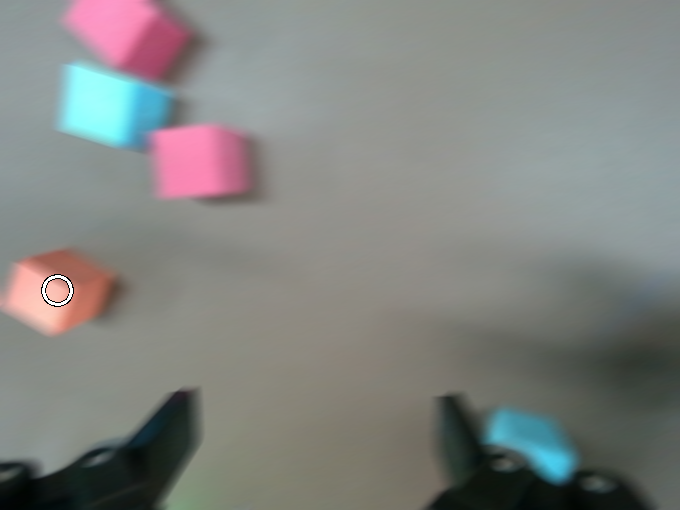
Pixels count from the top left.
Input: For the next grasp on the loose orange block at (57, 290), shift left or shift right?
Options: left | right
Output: left
